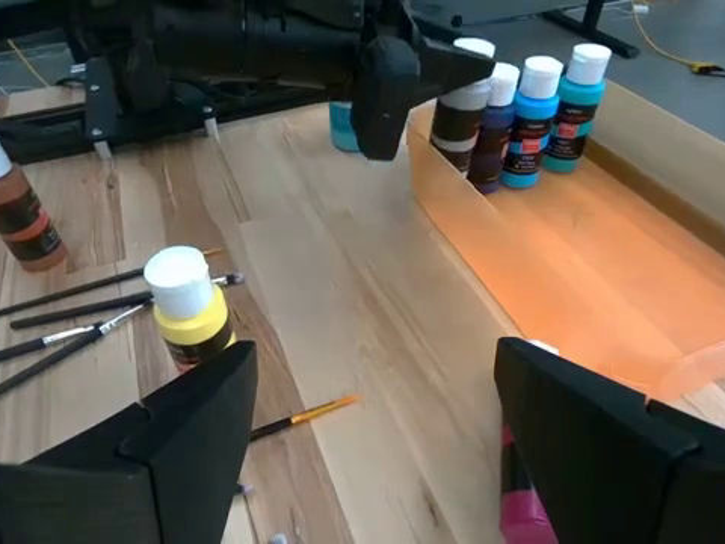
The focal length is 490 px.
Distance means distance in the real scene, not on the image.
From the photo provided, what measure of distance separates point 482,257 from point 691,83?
2.757 meters

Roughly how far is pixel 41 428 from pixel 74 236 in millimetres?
175

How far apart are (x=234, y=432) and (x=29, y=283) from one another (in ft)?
1.121

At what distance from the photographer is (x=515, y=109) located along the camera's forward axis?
14.58 inches

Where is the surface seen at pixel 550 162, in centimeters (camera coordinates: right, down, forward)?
(16.3, -9.6, 43.3)

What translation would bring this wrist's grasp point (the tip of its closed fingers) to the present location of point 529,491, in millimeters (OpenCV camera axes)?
(69, 80, 113)

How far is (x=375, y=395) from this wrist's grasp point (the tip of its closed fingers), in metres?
0.180

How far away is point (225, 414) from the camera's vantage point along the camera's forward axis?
0.266 feet

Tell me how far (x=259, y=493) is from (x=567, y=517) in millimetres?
194

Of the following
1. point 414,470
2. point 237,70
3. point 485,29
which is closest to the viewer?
point 414,470

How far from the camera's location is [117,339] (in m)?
0.309

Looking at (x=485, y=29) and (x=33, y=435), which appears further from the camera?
(x=485, y=29)

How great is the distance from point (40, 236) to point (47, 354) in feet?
0.303

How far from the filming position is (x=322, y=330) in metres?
0.315

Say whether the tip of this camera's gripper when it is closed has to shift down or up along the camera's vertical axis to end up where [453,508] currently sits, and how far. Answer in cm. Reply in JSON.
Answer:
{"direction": "down", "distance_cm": 9.6}

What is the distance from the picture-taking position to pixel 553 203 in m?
0.409

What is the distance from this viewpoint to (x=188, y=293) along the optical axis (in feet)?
0.696

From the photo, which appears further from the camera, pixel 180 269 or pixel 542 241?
pixel 542 241

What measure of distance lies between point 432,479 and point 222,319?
0.132 metres

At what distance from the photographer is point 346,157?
0.463 metres

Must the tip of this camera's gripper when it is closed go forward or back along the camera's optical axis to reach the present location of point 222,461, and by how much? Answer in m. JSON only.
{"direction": "back", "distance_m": 0.029}

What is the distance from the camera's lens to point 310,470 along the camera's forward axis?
0.250m

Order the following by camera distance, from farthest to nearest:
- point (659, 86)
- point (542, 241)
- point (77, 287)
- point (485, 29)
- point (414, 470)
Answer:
point (485, 29), point (659, 86), point (542, 241), point (77, 287), point (414, 470)

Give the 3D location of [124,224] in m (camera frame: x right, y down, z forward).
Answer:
(-0.197, -0.039, 0.394)

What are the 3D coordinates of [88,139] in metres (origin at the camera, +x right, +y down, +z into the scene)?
(-0.264, -0.127, 0.456)

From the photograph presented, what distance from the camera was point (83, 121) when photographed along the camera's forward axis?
0.473 m

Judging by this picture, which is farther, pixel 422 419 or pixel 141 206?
pixel 141 206
